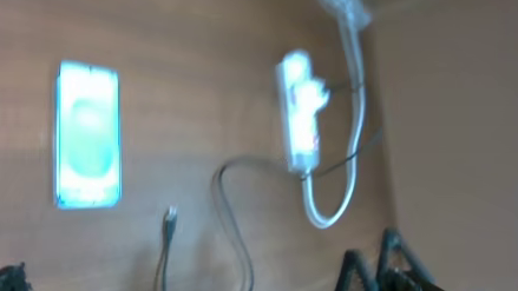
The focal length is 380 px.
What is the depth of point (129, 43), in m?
0.466
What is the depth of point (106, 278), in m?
0.406
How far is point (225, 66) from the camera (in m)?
0.581
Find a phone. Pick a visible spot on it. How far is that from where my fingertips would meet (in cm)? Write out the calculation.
Where the fingertips would meet: pixel (209, 286), depth ~ 9.5 cm
Phone: pixel (87, 113), depth ~ 41.3 cm
Forward = object depth - fingertip depth = 41.3 - 9.5 = 31.8 cm
Right of the fingertips ~ -13.4 cm
Down from the fingertips ~ -7.4 cm
Straight-line distance = sqrt(forward**2 + right**2 + down**2) = sqrt(31.8**2 + (-13.4)**2 + (-7.4)**2) = 35.3 cm
